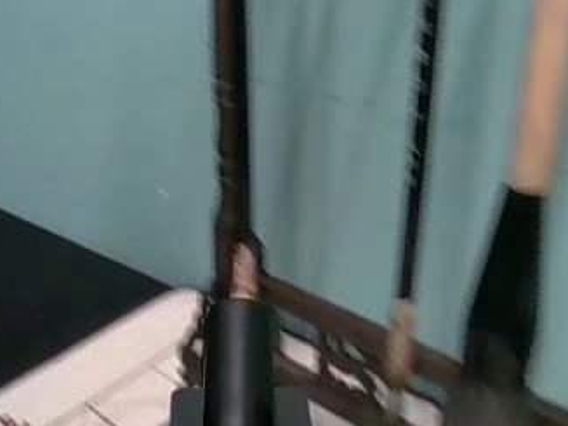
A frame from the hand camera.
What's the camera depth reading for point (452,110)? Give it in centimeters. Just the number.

37.8

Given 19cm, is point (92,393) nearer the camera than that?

no

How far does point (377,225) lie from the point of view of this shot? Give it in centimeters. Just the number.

43.3

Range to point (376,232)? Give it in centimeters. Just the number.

43.6

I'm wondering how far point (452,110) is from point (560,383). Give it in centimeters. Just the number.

16.3

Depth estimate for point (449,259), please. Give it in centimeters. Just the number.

41.0

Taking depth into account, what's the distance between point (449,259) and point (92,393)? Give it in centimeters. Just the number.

23.6

